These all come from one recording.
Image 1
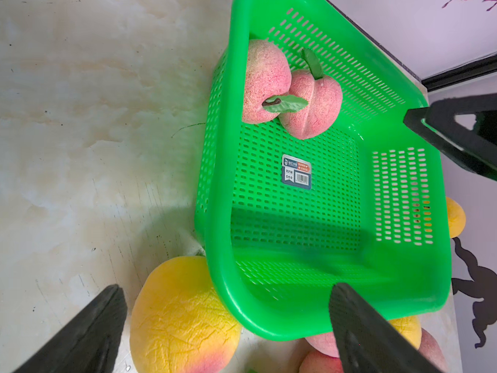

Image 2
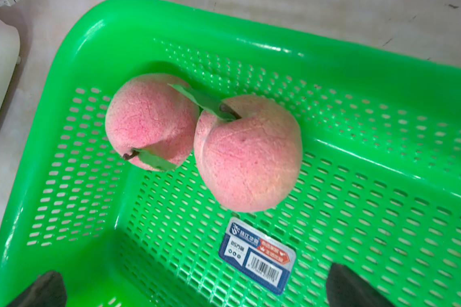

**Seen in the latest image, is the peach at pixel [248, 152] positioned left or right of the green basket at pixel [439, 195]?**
left

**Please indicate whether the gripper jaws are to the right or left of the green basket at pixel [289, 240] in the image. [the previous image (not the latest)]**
left

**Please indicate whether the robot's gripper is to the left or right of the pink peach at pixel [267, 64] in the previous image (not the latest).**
left

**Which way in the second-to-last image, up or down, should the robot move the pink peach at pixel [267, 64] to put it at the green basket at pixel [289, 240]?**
down

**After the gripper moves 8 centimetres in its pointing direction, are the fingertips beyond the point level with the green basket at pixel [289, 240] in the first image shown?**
no

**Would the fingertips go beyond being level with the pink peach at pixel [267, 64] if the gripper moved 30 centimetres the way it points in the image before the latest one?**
yes

